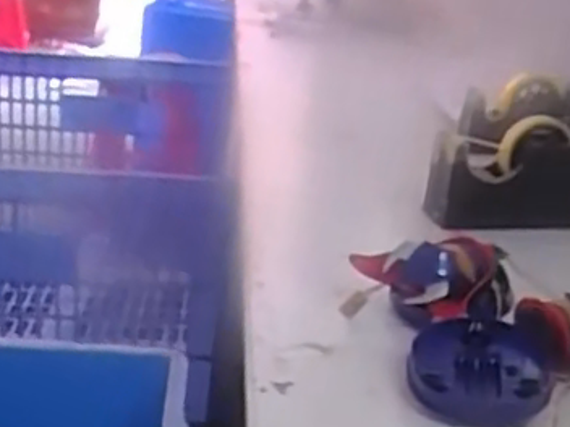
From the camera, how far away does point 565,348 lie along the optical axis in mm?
721

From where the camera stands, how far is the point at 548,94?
124.9cm

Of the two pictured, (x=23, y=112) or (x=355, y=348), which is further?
(x=23, y=112)

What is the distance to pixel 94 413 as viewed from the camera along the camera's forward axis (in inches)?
35.34

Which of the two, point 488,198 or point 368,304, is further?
point 488,198

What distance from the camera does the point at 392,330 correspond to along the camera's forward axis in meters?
0.78

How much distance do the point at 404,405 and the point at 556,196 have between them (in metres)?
0.43

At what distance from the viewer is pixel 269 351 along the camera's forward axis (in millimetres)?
733

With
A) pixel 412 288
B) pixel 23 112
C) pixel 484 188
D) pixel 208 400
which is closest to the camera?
pixel 412 288

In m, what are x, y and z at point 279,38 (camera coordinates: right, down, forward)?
(-0.013, -0.417, 2.170)

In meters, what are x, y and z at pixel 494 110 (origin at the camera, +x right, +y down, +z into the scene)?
(0.288, -0.141, 1.254)

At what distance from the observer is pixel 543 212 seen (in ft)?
3.43

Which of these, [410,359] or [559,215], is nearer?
[410,359]

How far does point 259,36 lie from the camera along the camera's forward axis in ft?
7.22

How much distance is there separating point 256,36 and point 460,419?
1668mm

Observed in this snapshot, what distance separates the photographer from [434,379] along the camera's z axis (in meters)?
0.68

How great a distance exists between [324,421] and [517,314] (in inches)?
7.81

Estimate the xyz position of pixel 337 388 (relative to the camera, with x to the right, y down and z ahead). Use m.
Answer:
(0.039, 0.132, 0.683)

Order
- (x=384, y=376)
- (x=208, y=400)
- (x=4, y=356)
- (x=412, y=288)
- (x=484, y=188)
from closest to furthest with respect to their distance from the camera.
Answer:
(x=384, y=376)
(x=412, y=288)
(x=4, y=356)
(x=484, y=188)
(x=208, y=400)

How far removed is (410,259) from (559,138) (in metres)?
0.30

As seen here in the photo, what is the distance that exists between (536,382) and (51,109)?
4.676 ft

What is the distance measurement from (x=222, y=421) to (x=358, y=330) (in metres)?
0.58

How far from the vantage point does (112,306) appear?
4.398 feet
